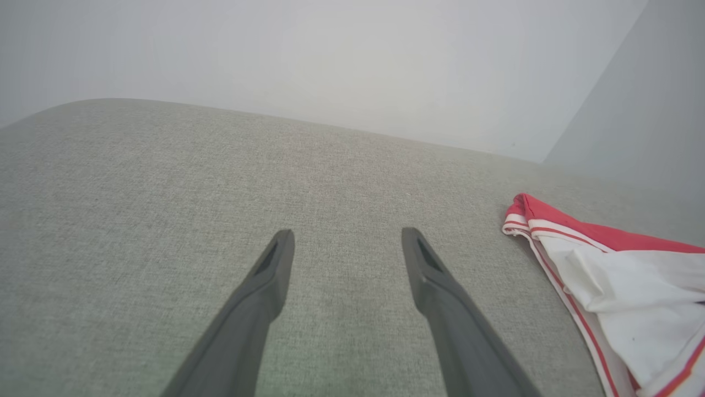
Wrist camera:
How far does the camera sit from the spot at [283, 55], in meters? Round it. roughly 0.51 meters
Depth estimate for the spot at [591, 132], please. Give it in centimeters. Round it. roughly 62 centimeters
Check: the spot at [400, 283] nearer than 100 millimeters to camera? no
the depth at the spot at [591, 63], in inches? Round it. roughly 21 inches
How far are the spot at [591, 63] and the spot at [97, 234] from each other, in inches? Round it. roughly 32 inches
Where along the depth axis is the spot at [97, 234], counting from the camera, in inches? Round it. roughly 7 inches
